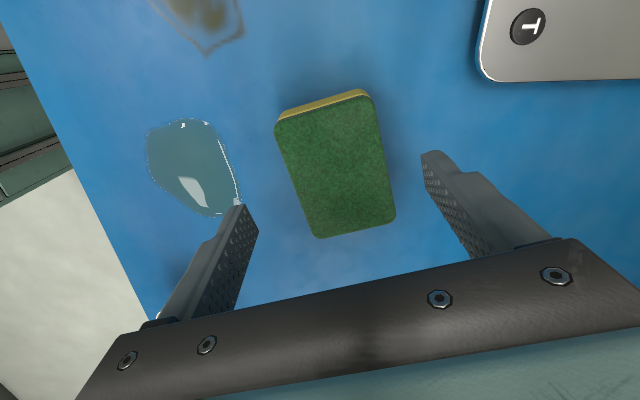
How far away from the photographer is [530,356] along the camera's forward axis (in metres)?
0.043

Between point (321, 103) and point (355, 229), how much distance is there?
0.093 meters

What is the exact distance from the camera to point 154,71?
19.3 cm

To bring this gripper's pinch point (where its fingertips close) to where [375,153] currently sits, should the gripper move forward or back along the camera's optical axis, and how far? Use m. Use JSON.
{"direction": "forward", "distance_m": 0.033}

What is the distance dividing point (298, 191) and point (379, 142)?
6.4cm

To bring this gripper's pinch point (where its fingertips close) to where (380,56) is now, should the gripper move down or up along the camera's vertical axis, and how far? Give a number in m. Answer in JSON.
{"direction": "up", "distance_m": 0.090}

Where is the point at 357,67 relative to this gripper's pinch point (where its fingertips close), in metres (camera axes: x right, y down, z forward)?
(0.018, -0.085, 0.037)

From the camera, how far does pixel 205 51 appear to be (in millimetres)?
186

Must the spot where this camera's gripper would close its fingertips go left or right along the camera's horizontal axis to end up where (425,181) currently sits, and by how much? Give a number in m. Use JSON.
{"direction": "right", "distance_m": 0.045}

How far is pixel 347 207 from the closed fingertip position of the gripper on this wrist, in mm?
56

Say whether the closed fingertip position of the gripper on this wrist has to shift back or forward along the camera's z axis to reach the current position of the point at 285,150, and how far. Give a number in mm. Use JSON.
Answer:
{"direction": "forward", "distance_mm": 33}

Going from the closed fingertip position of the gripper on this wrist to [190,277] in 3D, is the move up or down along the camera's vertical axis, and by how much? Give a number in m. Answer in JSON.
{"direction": "down", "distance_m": 0.032}

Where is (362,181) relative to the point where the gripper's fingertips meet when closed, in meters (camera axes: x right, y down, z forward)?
(0.022, -0.010, 0.043)

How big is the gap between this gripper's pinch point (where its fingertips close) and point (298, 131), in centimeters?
5.2

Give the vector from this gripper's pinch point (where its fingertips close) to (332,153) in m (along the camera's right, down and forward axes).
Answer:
(0.001, -0.028, 0.034)

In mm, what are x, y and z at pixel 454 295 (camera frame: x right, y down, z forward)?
(26, 18, 55)

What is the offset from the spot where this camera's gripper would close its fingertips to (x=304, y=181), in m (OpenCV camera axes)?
(-0.018, -0.010, 0.044)

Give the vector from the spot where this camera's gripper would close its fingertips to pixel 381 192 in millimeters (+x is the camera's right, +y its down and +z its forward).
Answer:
(36, -3, 48)

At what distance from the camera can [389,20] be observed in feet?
0.579

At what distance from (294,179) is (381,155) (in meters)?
0.060
